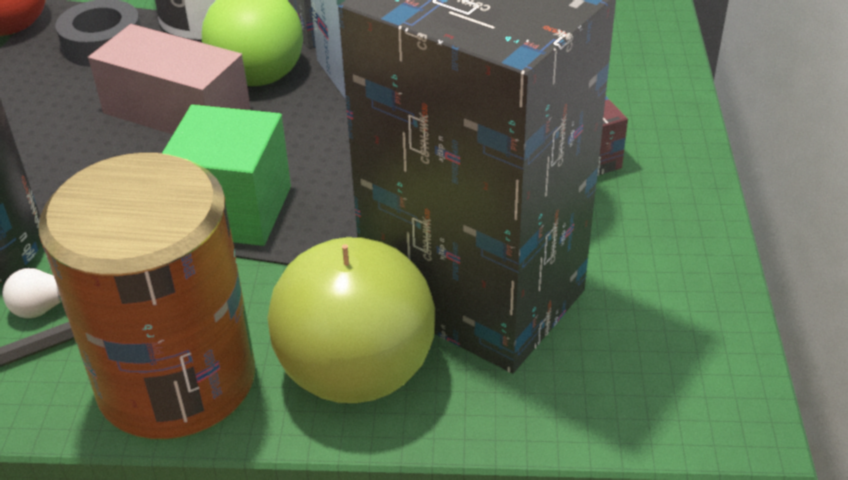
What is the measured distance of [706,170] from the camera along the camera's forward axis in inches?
24.63

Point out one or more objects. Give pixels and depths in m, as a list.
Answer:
- bulb (30,293): 0.534 m
- block (165,77): 0.631 m

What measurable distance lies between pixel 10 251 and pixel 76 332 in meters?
0.120

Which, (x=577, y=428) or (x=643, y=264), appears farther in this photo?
(x=643, y=264)

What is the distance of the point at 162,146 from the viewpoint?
650mm

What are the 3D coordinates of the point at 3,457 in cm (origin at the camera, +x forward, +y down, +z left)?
(48.7, 9.6, 18.6)

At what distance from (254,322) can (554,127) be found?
0.191m

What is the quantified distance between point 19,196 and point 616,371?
12.06 inches

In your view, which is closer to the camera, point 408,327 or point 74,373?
point 408,327

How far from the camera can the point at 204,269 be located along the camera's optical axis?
1.439 feet

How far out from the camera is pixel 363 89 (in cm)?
46.3

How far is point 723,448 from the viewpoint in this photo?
0.482 m

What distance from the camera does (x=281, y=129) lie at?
0.589 meters

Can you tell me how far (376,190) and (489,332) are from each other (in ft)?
0.274

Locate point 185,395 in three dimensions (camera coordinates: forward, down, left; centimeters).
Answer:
(47.1, 6.7, 10.2)

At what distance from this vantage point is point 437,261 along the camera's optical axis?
19.70 inches

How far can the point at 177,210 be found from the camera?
439 mm

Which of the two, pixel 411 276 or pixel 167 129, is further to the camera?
pixel 167 129
